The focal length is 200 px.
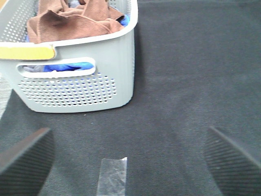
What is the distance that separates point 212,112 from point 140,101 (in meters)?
0.149

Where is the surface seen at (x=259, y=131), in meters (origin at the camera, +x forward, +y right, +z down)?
(0.384, 0.245, 0.080)

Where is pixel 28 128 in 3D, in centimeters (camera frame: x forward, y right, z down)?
(41.5, -20.6, 8.1)

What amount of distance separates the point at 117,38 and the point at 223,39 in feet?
1.322

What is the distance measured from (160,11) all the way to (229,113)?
42.3cm

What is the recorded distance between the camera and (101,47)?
0.291 meters

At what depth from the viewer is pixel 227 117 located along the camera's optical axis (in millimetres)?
408

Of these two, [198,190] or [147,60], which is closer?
[198,190]

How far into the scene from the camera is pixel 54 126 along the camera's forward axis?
1.364 feet

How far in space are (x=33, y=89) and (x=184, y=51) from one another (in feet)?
1.259

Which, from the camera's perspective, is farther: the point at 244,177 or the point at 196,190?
the point at 196,190

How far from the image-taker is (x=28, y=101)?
396mm

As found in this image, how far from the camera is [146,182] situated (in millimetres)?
336

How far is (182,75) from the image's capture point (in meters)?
0.489

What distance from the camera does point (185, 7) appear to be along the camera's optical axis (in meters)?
0.687

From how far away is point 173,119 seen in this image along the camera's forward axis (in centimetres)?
41.1

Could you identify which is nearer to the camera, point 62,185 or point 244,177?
point 244,177
